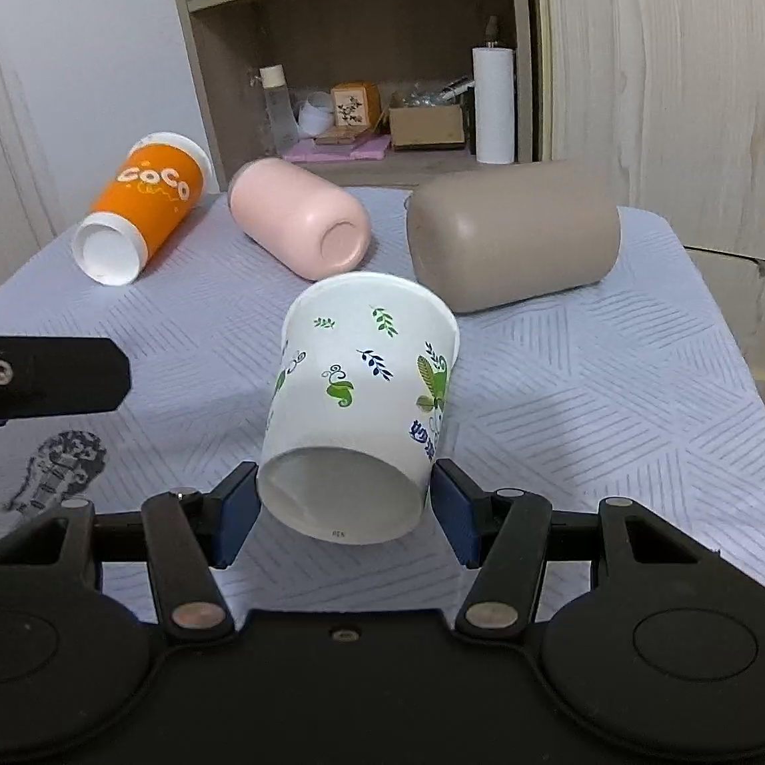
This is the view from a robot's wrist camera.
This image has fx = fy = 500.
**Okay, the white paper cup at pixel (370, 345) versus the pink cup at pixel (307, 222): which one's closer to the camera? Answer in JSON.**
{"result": "white paper cup"}

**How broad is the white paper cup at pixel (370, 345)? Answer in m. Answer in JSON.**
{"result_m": 0.049}

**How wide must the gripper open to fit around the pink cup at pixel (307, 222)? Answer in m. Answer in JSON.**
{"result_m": 0.056}

